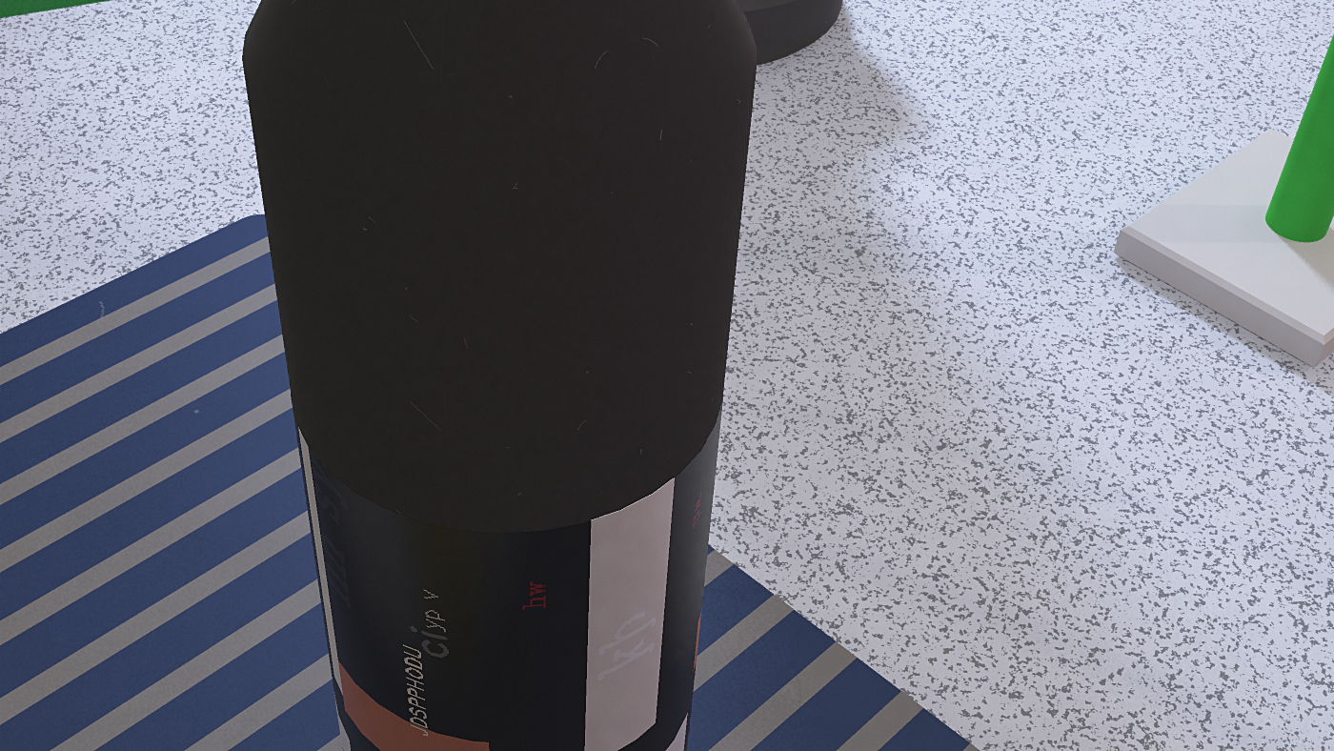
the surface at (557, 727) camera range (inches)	13
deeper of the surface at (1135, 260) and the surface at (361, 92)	surface at (1135, 260)
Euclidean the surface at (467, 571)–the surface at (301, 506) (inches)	9
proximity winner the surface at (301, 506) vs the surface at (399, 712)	surface at (399, 712)
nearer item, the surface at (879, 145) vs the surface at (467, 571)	surface at (467, 571)
